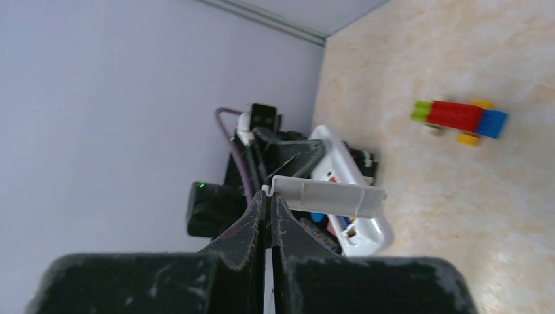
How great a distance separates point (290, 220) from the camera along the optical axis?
0.103 metres

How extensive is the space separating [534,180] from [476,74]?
0.171 metres

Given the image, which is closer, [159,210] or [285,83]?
[159,210]

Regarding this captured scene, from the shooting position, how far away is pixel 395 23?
585mm

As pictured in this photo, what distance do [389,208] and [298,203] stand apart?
0.418m

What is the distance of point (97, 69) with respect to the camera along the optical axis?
672 millimetres

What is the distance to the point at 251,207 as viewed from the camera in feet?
0.386

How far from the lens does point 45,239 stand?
0.648 m

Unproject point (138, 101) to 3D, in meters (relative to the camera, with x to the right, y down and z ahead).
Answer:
(-0.351, -0.146, 0.709)

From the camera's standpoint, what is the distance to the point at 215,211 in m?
0.354

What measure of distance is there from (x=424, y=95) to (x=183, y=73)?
57.8 centimetres

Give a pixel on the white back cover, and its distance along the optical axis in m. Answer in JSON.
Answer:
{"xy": [327, 196], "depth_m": 0.150}

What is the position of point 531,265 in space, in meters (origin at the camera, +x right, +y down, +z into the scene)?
(0.286, 0.120, 0.316)

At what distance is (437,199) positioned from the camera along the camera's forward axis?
43.3 centimetres

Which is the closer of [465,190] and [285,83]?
[465,190]

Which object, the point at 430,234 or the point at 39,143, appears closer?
the point at 430,234

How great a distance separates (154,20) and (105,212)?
0.496 m

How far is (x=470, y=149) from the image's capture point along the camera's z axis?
399 mm
